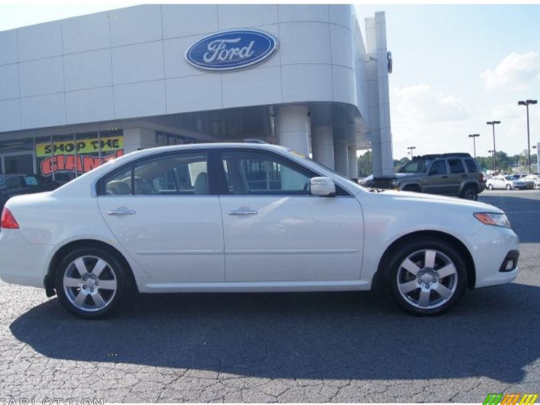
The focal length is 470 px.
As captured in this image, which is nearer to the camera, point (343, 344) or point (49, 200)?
point (343, 344)

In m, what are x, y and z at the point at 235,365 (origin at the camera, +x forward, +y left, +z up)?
(3.48, 0.26, -1.22)

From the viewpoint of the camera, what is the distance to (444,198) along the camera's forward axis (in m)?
4.72

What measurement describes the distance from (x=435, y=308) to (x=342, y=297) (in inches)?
41.6

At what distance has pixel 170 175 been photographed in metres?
4.63

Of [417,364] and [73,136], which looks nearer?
[417,364]

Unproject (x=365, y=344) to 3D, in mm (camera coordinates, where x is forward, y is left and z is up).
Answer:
(3813, -773, -1152)

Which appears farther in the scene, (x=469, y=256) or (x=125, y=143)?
(x=125, y=143)

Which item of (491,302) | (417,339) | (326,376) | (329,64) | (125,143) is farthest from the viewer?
(125,143)

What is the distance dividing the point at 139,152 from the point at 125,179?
0.33 m

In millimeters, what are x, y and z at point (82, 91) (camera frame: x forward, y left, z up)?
(17293, 6981, 4150)

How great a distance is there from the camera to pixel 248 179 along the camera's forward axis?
4567 millimetres

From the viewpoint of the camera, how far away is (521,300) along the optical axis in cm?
491

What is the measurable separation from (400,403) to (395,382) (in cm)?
28

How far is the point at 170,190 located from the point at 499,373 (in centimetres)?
316

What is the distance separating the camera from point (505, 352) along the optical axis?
3616mm

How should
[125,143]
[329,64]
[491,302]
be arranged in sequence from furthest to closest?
[125,143] > [329,64] > [491,302]

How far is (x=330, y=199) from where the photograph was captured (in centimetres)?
438

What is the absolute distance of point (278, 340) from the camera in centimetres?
395

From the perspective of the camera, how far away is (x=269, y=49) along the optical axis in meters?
15.3

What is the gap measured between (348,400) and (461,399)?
27.4 inches

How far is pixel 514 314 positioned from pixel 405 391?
6.73 ft

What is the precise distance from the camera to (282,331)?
4134mm
